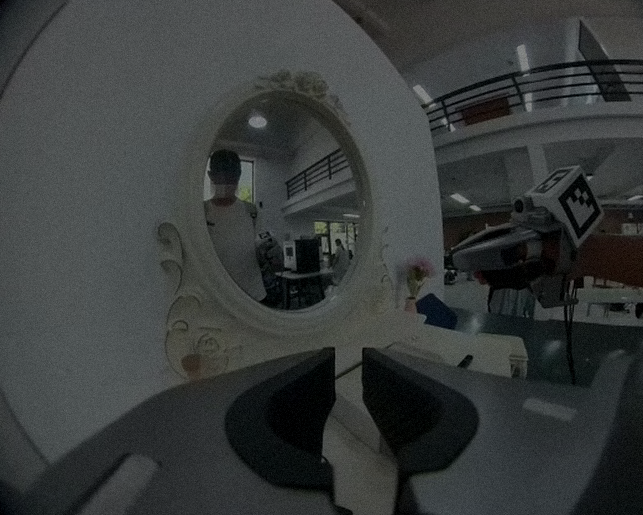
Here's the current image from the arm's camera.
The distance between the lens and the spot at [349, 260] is 57.0 cm.
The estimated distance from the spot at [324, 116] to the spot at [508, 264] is 57.7 cm.
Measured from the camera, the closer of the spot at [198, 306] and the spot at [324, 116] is the spot at [198, 306].
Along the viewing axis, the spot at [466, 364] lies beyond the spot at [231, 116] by 5.2 cm.
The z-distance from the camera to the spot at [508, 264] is 14.6 cm.
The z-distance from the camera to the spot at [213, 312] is 32.4 cm.
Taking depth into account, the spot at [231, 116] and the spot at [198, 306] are 38.0 cm apart.
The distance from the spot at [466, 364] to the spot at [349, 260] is 46.1 cm.
